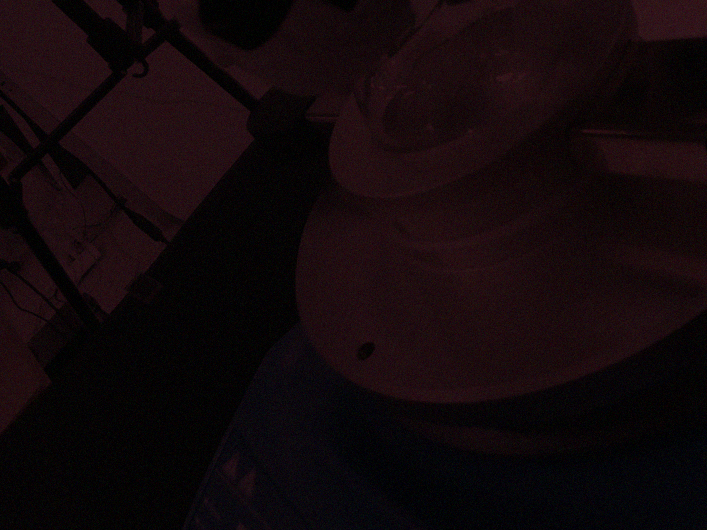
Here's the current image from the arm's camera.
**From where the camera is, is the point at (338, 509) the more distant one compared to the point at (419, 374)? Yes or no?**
Yes

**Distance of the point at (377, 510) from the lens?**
The camera is 168 mm from the point at (377, 510).

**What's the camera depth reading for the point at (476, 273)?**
It's roughly 154 mm from the lens.

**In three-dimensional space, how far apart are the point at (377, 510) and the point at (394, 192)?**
Approximately 80 mm.

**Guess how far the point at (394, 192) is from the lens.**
The depth is 146 mm.

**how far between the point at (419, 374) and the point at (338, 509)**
approx 55 mm

